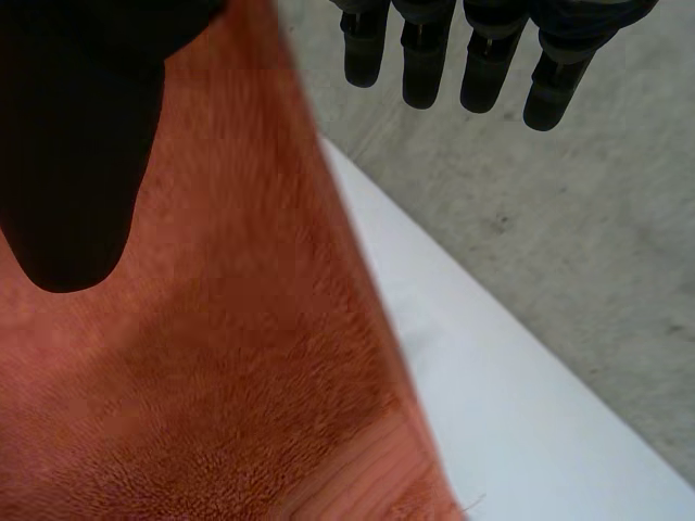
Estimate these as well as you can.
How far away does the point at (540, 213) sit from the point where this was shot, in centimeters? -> about 48.4 cm
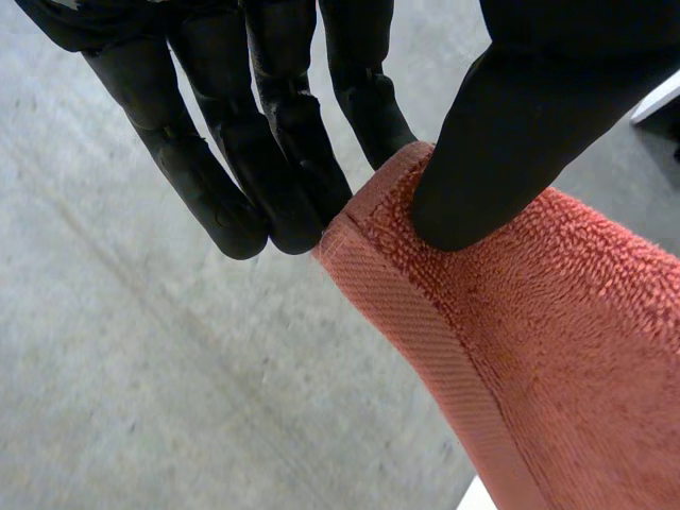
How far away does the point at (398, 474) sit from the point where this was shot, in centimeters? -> about 72.7 cm
